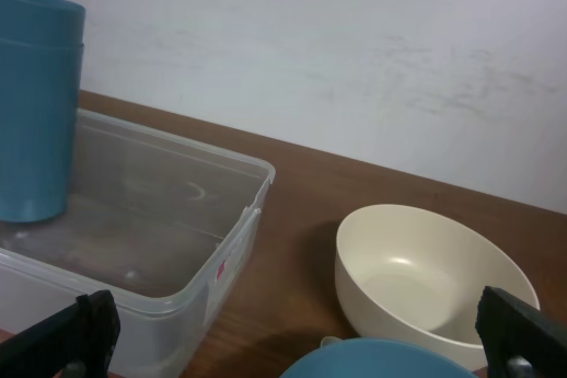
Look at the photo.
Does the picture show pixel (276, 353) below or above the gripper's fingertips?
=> Below.
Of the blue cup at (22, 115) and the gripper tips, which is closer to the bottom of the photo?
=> The gripper tips.
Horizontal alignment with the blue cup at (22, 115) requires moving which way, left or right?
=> Left.
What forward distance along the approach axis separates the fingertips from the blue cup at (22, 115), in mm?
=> ~204 mm.
